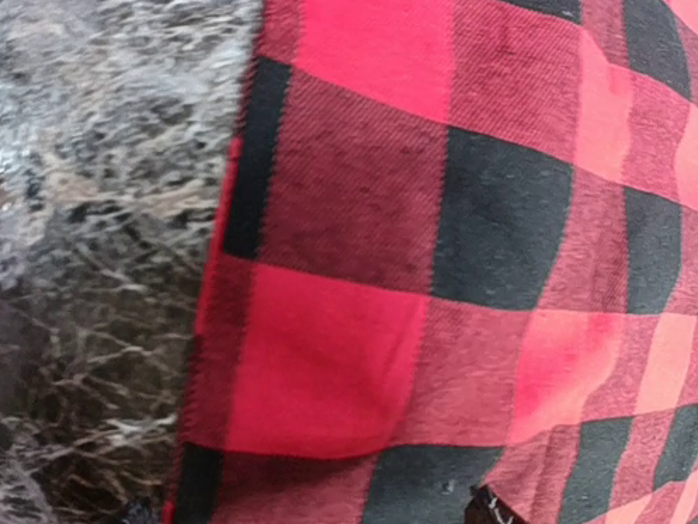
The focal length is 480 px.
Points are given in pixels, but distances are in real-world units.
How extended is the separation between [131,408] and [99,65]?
0.224ft

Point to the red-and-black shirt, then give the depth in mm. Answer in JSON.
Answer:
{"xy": [426, 208], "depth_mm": 106}

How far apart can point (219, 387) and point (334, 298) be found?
1.18 inches

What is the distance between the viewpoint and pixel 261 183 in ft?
0.301

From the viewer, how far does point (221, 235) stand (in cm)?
9.1

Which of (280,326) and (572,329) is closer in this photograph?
(280,326)

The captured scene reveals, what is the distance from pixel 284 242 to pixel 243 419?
3.8 cm

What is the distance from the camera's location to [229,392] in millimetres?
94

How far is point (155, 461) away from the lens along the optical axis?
0.090 metres

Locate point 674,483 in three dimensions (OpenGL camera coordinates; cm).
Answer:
(16.4, -10.7, -18.4)

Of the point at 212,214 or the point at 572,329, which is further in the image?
the point at 572,329

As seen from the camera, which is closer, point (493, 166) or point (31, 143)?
point (31, 143)

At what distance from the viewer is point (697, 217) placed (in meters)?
0.159

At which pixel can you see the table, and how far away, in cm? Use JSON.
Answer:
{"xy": [34, 208], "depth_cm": 7.6}

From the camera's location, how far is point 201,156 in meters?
0.088

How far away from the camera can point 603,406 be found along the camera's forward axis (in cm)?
14.7

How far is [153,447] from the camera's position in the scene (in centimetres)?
9.0

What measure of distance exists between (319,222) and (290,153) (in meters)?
0.015

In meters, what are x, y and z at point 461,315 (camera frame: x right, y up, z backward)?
(0.027, -0.013, -0.112)
